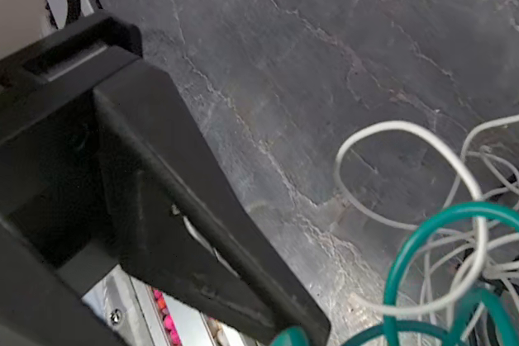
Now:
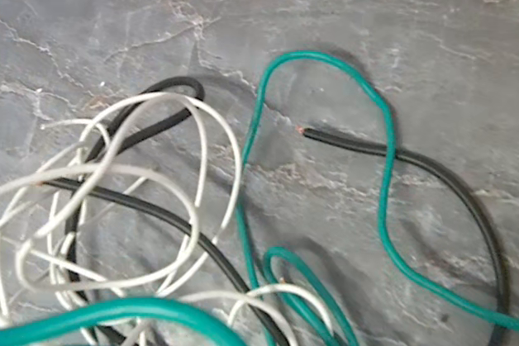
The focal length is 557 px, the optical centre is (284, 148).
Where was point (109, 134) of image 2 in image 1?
[509, 178]
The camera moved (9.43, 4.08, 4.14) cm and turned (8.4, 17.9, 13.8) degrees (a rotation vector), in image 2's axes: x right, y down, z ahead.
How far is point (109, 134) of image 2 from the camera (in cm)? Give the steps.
Same point in image 1: (509, 178)
Lens distortion: small
With the camera's turn undone = (509, 178) rotated by (-8.4, -17.9, -13.8) degrees = (337, 224)
Parallax in x = 337 − 109 = 228 px
Pixels from centre = 337 − 284 = 53 px
Depth = (focal length × move right − pixels from centre × move ahead) ÷ parallax = (557 × 9.43 − 53 × 4.14) ÷ 228 = (5252.51 − 219.42) ÷ 228 = 5033.09 ÷ 228 = 22.1 cm
